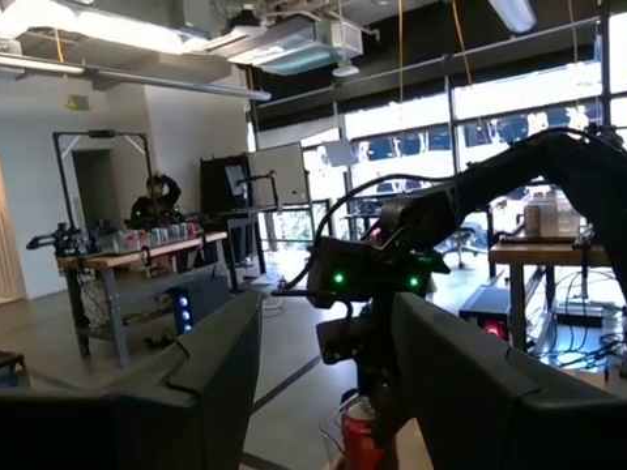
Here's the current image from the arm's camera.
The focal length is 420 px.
Question: How far does point 41,260 lie from the point of view of this shot?
Answer: 4.80 meters

Question: checking depth order, point 418,24 or point 280,370 nearer the camera?
Answer: point 280,370

Question: Tell me whether point 369,75 is closer to the camera than point 516,357.
Answer: no

Question: What's the spatial distance between point 369,75 and point 41,260?
Answer: 4.46 meters

Question: For this image, determine the depth of point 485,59.
Answer: 4.44 meters

Question: Could you estimate how far point 341,34 is from the camera?
Answer: 4.53 meters

